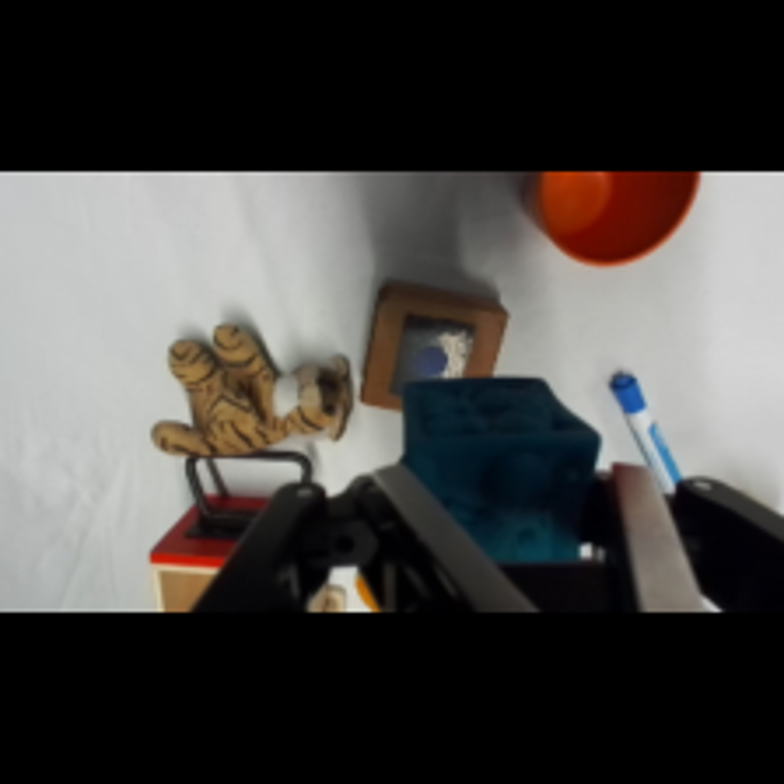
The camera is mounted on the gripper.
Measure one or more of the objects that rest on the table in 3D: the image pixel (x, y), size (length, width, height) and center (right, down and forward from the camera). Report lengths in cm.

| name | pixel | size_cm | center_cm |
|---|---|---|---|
| tiger plush toy | [239, 404] | [12.7, 8.9, 7.3] | [-9.9, -0.5, 31.1] |

